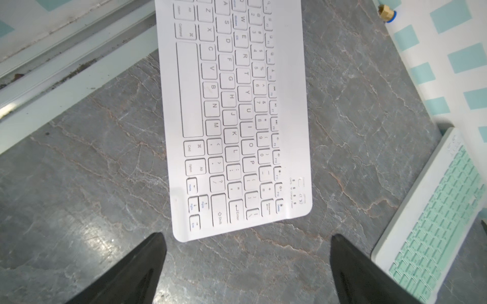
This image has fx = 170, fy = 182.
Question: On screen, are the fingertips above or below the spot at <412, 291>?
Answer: above

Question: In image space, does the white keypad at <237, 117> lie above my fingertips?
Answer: yes

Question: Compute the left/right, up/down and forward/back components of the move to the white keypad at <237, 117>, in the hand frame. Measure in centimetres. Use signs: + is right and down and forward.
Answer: [-0.8, -3.5, +10.5]

